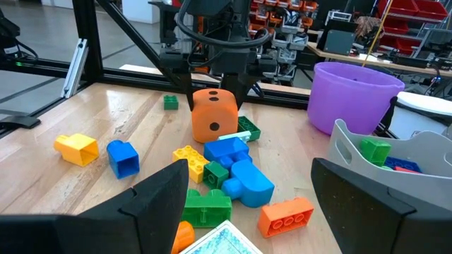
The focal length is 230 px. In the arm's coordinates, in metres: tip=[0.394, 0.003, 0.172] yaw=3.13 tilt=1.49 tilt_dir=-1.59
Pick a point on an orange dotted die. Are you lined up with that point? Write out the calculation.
Orange dotted die: pixel (215, 111)
Where the gripper would land, going straight down: below the picture
Gap right in the picture ≈ -0.021 m
Gap up in the picture ≈ 0.270 m
Picture right, in the arm's axes = (cos(yaw), sin(yaw)) = (cos(3.13), sin(3.13)) = (-1.000, 0.012)
Picture up, in the arm's axes = (-sin(yaw), cos(yaw)) = (-0.012, -1.000)
Move = gap right * picture right + gap up * picture up = -0.021 * (-1.000, 0.012) + 0.270 * (-0.012, -1.000) = (0.018, -0.270) m
Goal = tip + move = (0.394, 0.003) + (0.018, -0.270) = (0.412, -0.267) m
Distance to move = sqrt(0.018^2 + (-0.270)^2) = 0.271 m
Lined up (within 0.02 m)? 0.271 >= 0.02, so no
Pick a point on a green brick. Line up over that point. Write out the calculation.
Green brick: pixel (207, 210)
Where the gripper would land, going straight down: below the picture
Gap right in the picture ≈ -0.016 m
Gap up in the picture ≈ 0.102 m
Picture right, in the arm's axes = (cos(yaw), sin(yaw)) = (cos(3.13), sin(3.13)) = (-1.000, 0.012)
Picture up, in the arm's axes = (-sin(yaw), cos(yaw)) = (-0.012, -1.000)
Move = gap right * picture right + gap up * picture up = -0.016 * (-1.000, 0.012) + 0.102 * (-0.012, -1.000) = (0.015, -0.102) m
Goal = tip + move = (0.394, 0.003) + (0.015, -0.102) = (0.409, -0.099) m
Distance to move = sqrt(0.015^2 + (-0.102)^2) = 0.103 m
Lined up already (within 0.02 m)? 0.103 >= 0.02, so no
